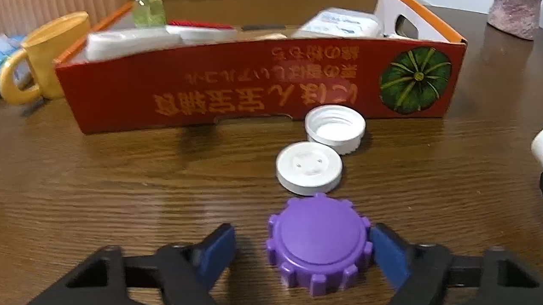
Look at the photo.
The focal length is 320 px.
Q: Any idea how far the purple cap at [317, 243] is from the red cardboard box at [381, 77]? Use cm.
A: roughly 13.3 cm
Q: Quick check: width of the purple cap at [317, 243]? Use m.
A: Around 0.048 m across.
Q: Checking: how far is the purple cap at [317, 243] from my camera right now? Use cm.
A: 14.4 cm, roughly.
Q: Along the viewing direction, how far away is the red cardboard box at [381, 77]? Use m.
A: Approximately 0.222 m.
